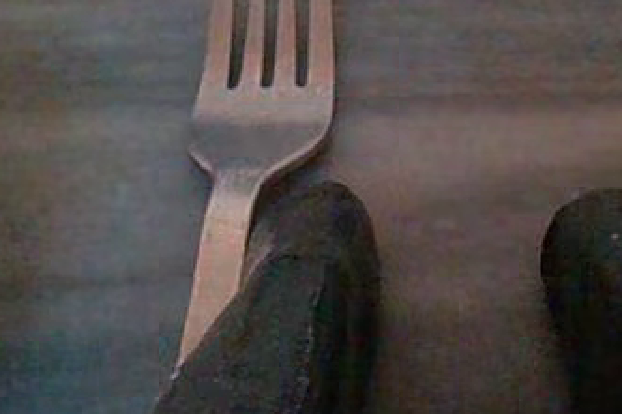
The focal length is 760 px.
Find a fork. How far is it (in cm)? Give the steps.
Position in the image: (259, 120)
Opposite edges: (192, 127), (325, 139)
Size in pixels = √((325 − 192)² + (139 − 127)²) = 134 px
True size ≈ 2.2 cm
Distance = focal length × true size / size in pixels = 760 × 2.2 / 134 = 12.5 cm
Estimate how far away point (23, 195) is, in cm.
11.6
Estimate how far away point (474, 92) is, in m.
0.13
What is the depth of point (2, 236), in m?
0.11
